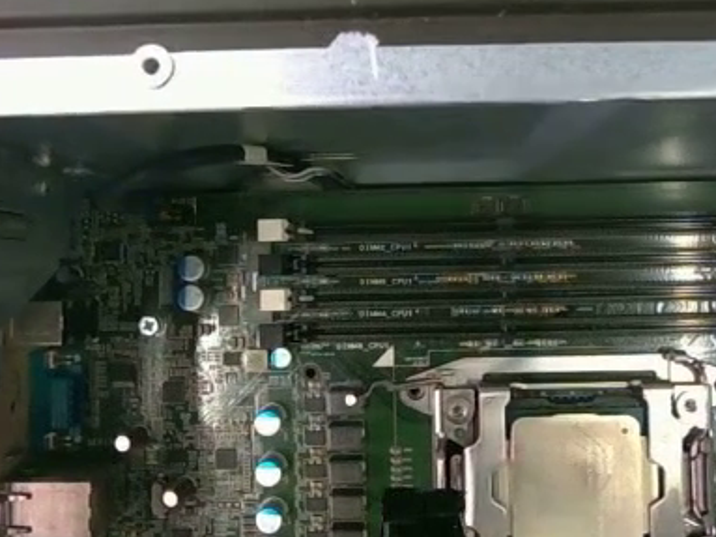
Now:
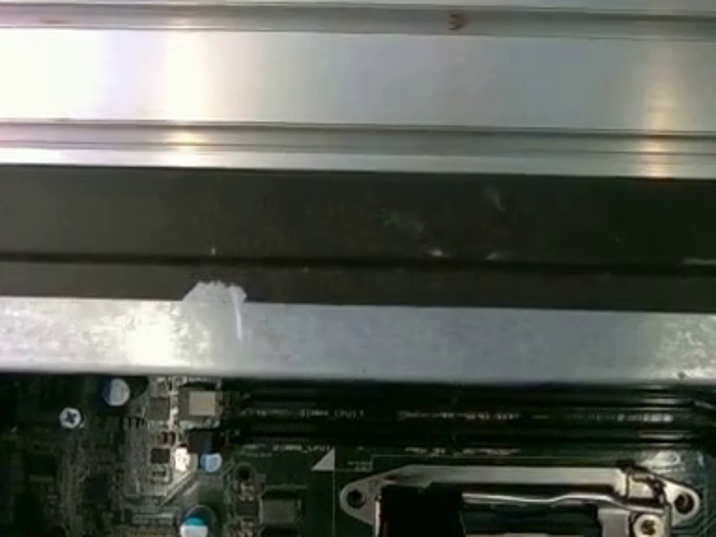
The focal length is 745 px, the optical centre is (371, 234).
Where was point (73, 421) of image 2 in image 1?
[151, 329]
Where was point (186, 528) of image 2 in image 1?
[260, 421]
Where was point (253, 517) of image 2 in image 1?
[320, 412]
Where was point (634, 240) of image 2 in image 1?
out of view
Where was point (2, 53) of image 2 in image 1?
hidden
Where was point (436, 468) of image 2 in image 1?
[488, 360]
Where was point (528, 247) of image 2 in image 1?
out of view
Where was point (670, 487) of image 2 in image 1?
[709, 369]
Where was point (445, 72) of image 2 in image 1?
hidden
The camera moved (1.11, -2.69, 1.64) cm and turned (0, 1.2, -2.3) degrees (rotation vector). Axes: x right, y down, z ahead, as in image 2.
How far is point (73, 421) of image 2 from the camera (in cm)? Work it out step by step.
In image 1: (151, 329)
Lens distortion: small
With the camera's turn undone = (151, 329) rotated by (0, -1.2, 2.3) degrees = (130, 320)
Parallax in y = 320 - 421 = -101 px
Pixels from centre = 320 - 234 = 86 px
Depth = (focal length * move down - pixels from centre * move ahead) / parallax = (745 * (-2.69) - 86 * 1.64) / (-101) = (-2004.05 - 141.04) / (-101) = -2145.09 / (-101) = 21.2 cm
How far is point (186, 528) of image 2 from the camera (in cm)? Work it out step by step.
In image 1: (260, 421)
Lens distortion: small
With the camera's turn undone = (260, 421) rotated by (0, -1.2, 2.3) degrees = (237, 417)
Parallax in y = 417 - 528 = -111 px
Pixels from centre = 417 - 234 = 183 px
Depth = (focal length * move down - pixels from centre * move ahead) / parallax = (745 * (-2.69) - 183 * 1.64) / (-111) = (-2004.05 - 300.12) / (-111) = -2304.17 / (-111) = 20.8 cm
